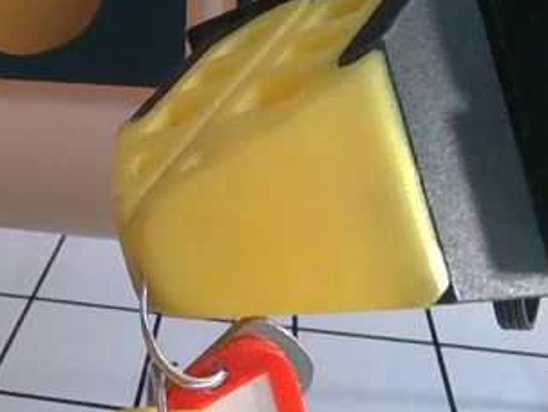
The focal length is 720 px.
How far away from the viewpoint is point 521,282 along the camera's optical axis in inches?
4.54

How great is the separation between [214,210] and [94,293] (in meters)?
0.48

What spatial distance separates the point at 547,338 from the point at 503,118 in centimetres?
48.4

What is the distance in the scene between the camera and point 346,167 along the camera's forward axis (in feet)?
0.30

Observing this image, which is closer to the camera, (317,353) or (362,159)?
(362,159)

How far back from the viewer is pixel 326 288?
0.09 m

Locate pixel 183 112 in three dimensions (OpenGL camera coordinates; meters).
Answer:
(-0.014, 0.015, -0.113)

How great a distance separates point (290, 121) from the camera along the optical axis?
90 mm

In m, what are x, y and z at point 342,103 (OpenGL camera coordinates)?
(0.008, 0.013, -0.090)

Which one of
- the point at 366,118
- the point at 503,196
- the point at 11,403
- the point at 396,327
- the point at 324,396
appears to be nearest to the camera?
the point at 366,118

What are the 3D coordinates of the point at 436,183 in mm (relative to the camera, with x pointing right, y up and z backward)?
(21, 3, -98)

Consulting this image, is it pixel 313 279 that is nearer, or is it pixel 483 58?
pixel 313 279

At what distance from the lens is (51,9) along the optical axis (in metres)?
0.60

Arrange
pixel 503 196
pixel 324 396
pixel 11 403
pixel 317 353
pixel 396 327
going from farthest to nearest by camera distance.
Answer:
pixel 396 327, pixel 317 353, pixel 324 396, pixel 11 403, pixel 503 196

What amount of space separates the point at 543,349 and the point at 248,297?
1.656ft

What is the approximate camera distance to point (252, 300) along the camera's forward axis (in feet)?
0.30

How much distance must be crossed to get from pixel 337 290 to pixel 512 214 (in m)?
0.04

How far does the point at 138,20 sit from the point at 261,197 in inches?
21.95

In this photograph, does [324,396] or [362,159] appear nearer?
[362,159]

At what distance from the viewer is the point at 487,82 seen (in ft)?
0.38

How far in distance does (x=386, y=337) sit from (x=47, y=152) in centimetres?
35.7

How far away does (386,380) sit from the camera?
1.649 feet

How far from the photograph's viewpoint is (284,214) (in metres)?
0.09
